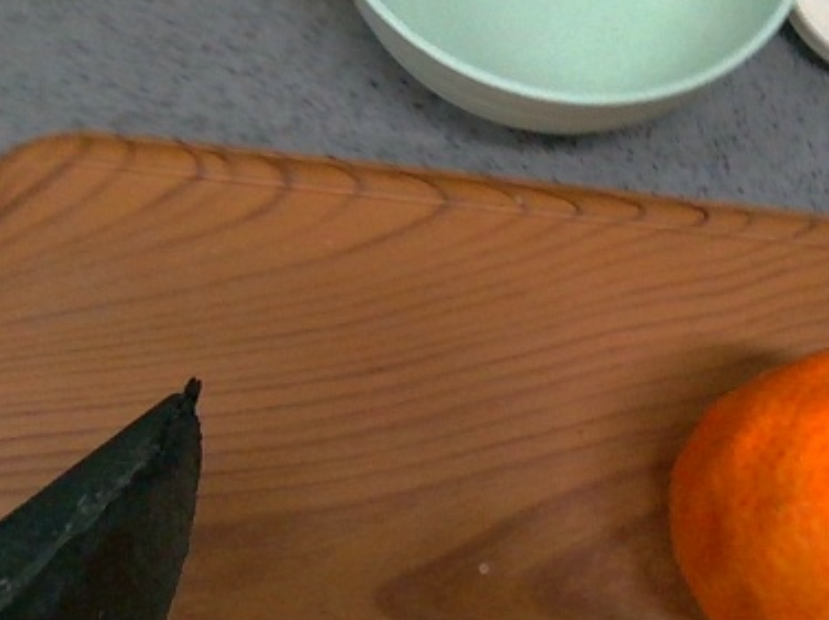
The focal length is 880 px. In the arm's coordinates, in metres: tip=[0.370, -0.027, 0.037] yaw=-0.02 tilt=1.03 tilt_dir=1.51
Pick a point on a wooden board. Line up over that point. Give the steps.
Wooden board: pixel (460, 370)
Where the gripper would land: (467, 605)
Error right in the image ≈ -0.004 m
Error up in the image ≈ 0.059 m
Image right, in the arm's axes = (cos(yaw), sin(yaw)) = (cos(-0.02), sin(-0.02)) = (1.000, -0.020)
Image up, in the arm's axes = (-sin(yaw), cos(yaw)) = (0.020, 1.000)
Move = error right × image right + error up × image up = -0.004 × (1.000, -0.020) + 0.059 × (0.020, 1.000) = (-0.003, 0.059) m
Goal = tip + move = (0.370, -0.027) + (-0.003, 0.059) = (0.367, 0.032) m
Length of the move = √((-0.003)² + 0.059²) = 0.059 m
Lined up before the move (within 0.02 m)? 0.059 ≥ 0.02, so no
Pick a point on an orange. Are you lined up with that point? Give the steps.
Orange: pixel (812, 557)
Where the gripper would land: (467, 605)
Error right in the image ≈ 0.059 m
Error up in the image ≈ 0.000 m
Image right, in the arm's axes = (cos(yaw), sin(yaw)) = (cos(-0.02), sin(-0.02)) = (1.000, -0.020)
Image up, in the arm's axes = (-sin(yaw), cos(yaw)) = (0.020, 1.000)
Move = error right × image right + error up × image up = 0.059 × (1.000, -0.020) + 0.000 × (0.020, 1.000) = (0.059, -0.001) m
Goal = tip + move = (0.370, -0.027) + (0.059, -0.001) = (0.429, -0.028) m
Length of the move = √(0.059² + (-0.001)²) = 0.059 m
Lined up (within 0.02 m)? 0.059 ≥ 0.02, so no
